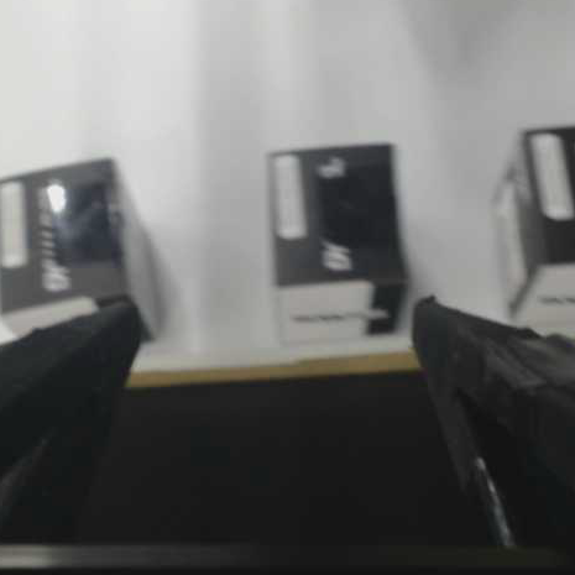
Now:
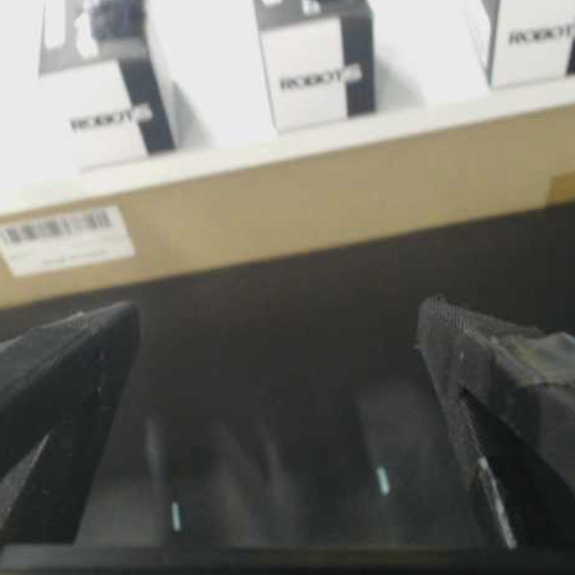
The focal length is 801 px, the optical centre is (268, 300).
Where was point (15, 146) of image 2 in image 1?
[207, 290]
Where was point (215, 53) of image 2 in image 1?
[439, 189]
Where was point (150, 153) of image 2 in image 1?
[367, 336]
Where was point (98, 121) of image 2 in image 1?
[325, 318]
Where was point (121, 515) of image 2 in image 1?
out of view
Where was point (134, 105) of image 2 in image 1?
[370, 310]
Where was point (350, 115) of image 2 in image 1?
out of view
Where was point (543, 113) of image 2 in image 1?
out of view
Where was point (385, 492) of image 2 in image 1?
out of view
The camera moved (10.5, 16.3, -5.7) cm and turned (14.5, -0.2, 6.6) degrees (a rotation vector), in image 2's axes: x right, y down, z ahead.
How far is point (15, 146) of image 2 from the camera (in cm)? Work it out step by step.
Same point in image 1: (207, 290)
Lens distortion: small
Without the rotation = (207, 290) rotated by (-14.5, 0.2, -6.6) degrees = (219, 503)
Disparity in y = 503 - 146 = 357 px
Pixels from centre = 503 - 300 = 203 px
Depth = (focal length * move down - pixels from centre * move ahead) / disparity = (801 * 16.3 - 203 * (-5.7)) / 357 = (13056.3 - (-1157.1)) / 357 = 14213.4 / 357 = 39.8 cm
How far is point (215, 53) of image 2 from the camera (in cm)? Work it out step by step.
Same point in image 1: (439, 189)
Lens distortion: small
Without the rotation = (439, 189) rotated by (-14.5, 0.2, -6.6) degrees = (439, 373)
Disparity in y = 373 - 53 = 320 px
Pixels from centre = 373 - 300 = 73 px
Depth = (focal length * move down - pixels from centre * move ahead) / disparity = (801 * 16.3 - 73 * (-5.7)) / 320 = (13056.3 - (-416.1)) / 320 = 13472.4 / 320 = 42.1 cm
